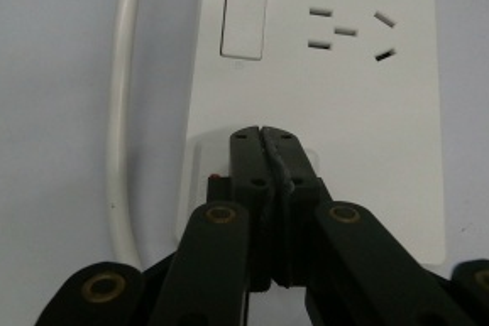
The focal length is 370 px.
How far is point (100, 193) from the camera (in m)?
0.131
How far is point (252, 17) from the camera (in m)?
0.125
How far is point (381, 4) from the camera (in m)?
0.131
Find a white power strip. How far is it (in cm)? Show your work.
Location: (315, 56)
Opposite edges: (190, 108), (439, 108)
Span in the image = 439 − 190 = 249 px
Real span ≈ 8.4 cm
Distance from the camera = focal length × real span / span in the image = 370 × 8.4 / 249 = 12.5 cm
